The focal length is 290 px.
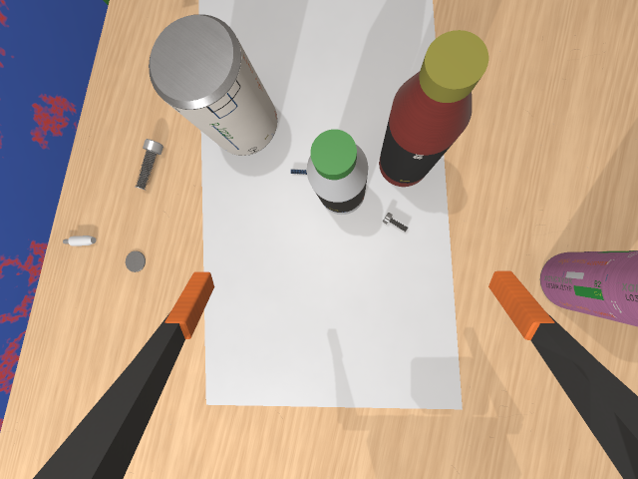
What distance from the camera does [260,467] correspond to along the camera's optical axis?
0.994 ft

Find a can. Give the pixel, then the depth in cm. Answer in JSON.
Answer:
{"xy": [594, 283], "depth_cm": 21.3}

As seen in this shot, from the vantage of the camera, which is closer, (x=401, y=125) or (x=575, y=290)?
(x=401, y=125)

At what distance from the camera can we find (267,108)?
283 mm

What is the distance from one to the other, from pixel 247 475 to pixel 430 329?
24.0 centimetres

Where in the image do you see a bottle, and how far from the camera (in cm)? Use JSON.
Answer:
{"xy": [336, 168], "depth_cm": 18.9}

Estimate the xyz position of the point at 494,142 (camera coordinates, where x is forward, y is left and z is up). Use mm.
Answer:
(293, -175, 97)

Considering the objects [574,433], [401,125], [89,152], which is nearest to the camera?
[401,125]

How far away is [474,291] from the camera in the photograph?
287mm

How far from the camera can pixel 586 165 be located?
28.1 centimetres

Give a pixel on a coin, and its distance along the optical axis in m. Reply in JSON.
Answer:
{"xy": [135, 261], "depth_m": 0.332}

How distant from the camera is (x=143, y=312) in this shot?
0.329 meters

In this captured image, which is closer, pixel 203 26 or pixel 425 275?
pixel 203 26

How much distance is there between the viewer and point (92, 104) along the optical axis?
1.158ft

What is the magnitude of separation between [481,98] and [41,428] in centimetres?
60.2

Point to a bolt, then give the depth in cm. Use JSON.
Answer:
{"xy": [299, 172], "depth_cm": 31.0}

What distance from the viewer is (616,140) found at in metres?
0.279

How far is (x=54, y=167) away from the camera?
0.551 m

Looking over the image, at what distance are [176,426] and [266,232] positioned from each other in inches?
9.08

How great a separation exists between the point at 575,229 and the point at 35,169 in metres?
0.792

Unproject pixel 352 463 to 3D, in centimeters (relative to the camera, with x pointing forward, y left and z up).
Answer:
(29.2, -3.3, -22.2)
